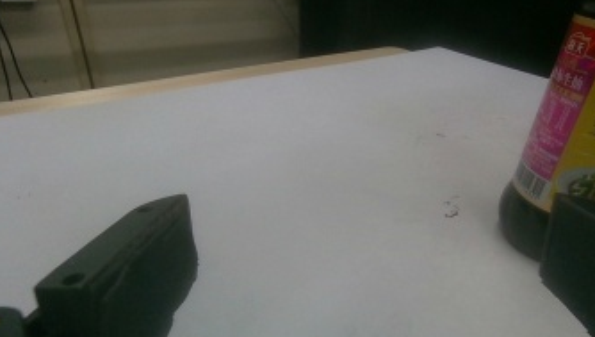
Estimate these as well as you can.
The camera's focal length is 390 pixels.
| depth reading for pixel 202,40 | 166 centimeters |
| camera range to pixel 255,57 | 188 centimeters |
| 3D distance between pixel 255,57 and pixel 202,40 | 30 centimeters |
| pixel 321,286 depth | 20 centimeters |
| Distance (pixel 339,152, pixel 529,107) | 28 centimeters |
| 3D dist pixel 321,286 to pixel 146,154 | 18 centimeters |
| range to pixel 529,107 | 44 centimeters |
